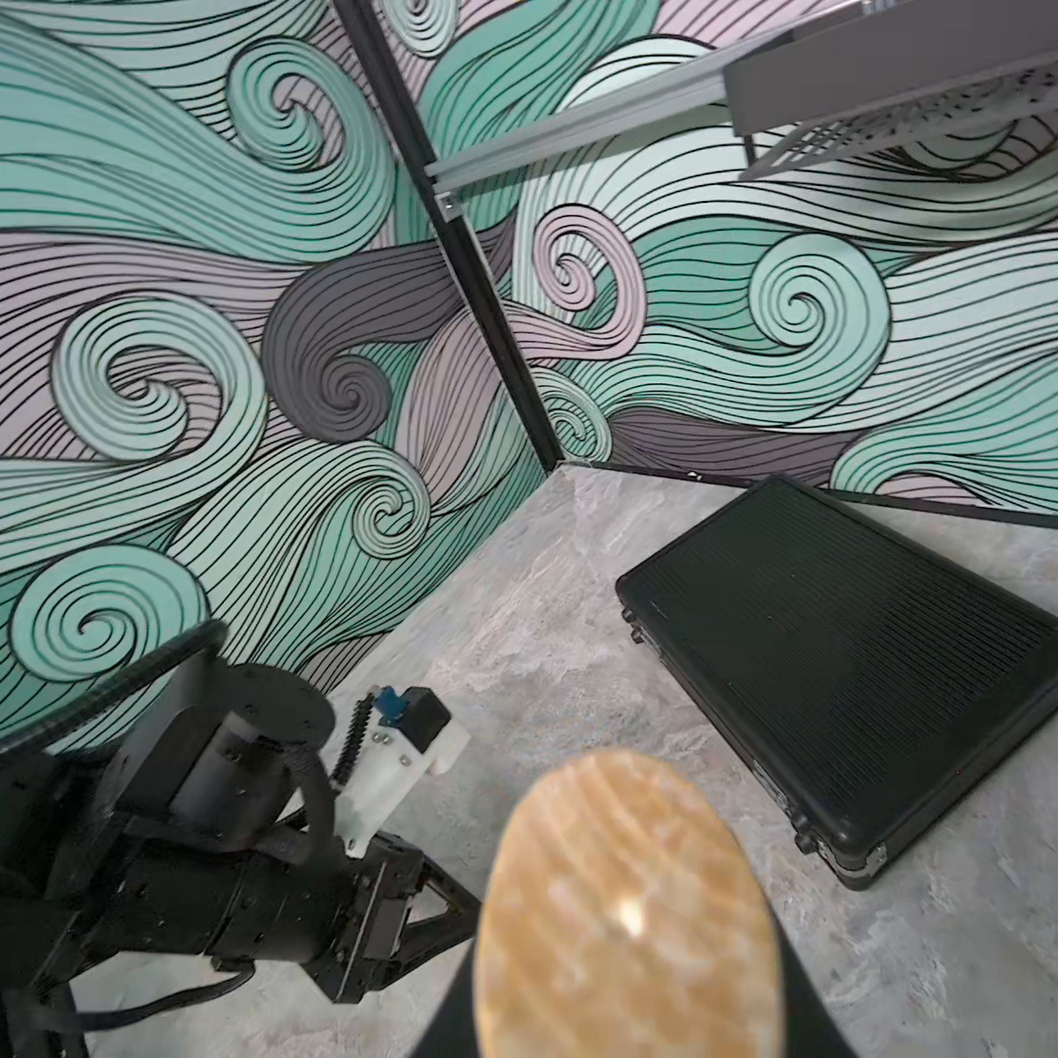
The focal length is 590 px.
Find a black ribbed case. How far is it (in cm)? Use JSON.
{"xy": [865, 666], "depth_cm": 41.3}
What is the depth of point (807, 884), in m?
0.378
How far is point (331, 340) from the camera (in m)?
0.705
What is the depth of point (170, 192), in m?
0.571
